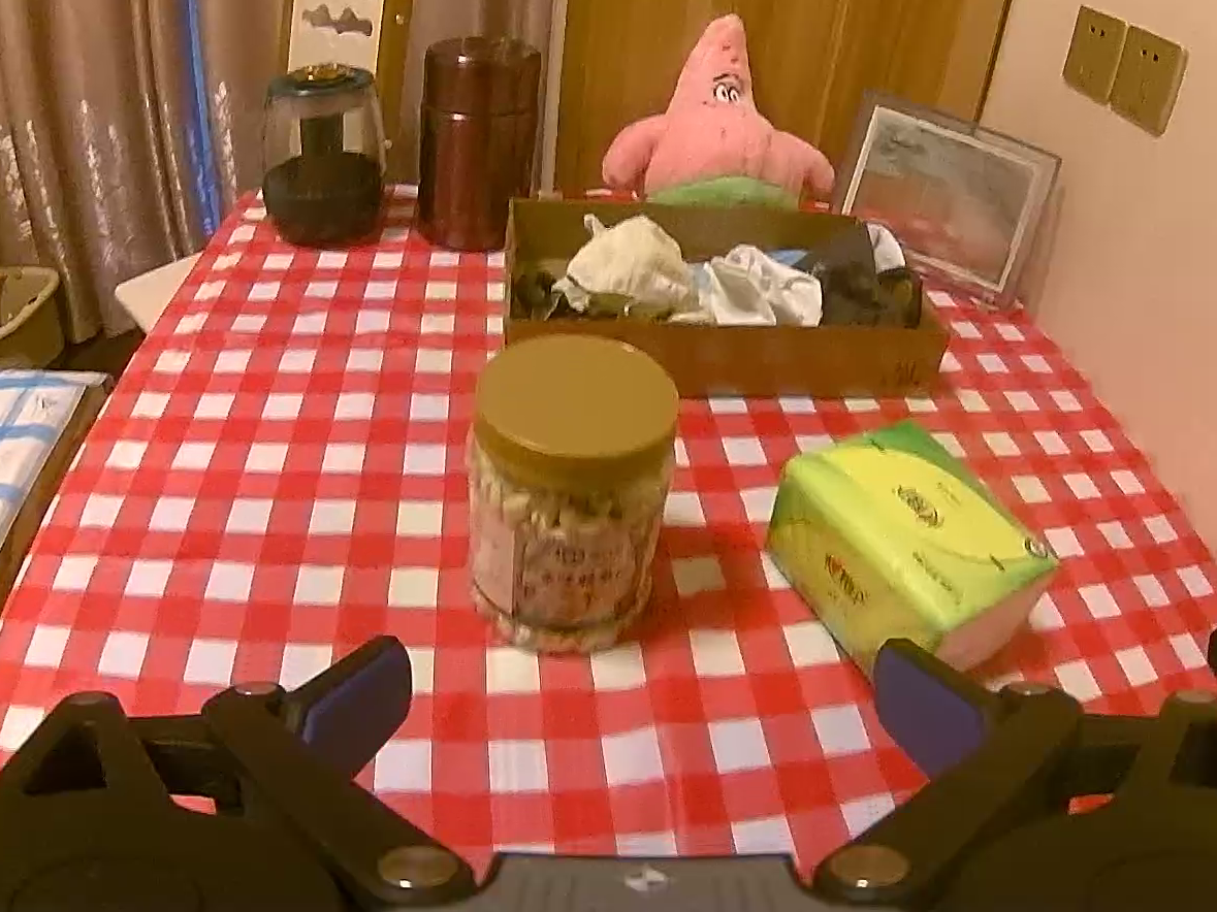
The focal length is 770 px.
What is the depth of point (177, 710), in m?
0.326
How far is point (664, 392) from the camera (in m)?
0.351
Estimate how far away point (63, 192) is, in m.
1.439
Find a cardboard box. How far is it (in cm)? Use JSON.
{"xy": [890, 539], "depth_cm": 36.1}
